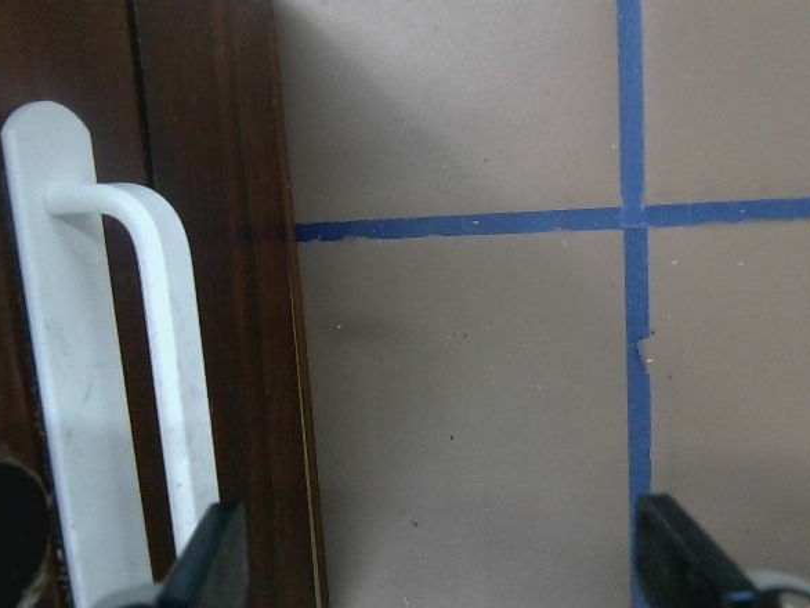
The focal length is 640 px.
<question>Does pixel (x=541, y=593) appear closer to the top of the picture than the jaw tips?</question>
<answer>No.</answer>
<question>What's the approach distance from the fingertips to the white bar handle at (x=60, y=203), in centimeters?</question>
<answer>0.8cm forward.</answer>
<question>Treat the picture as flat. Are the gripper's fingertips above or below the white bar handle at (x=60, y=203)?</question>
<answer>The gripper's fingertips appear below the white bar handle at (x=60, y=203) in the picture.</answer>
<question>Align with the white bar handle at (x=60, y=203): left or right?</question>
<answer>Pretty sure it's left.</answer>
